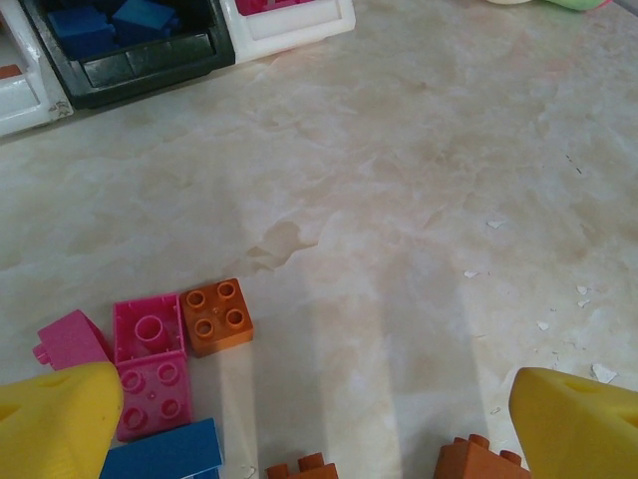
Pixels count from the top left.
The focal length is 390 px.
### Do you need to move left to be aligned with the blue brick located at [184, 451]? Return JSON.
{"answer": true}

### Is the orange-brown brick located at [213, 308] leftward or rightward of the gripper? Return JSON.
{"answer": "left"}

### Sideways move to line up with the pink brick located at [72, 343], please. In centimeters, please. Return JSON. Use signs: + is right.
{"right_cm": -11.0}

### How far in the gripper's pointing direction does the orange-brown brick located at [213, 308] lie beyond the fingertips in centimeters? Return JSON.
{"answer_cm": 9.9}

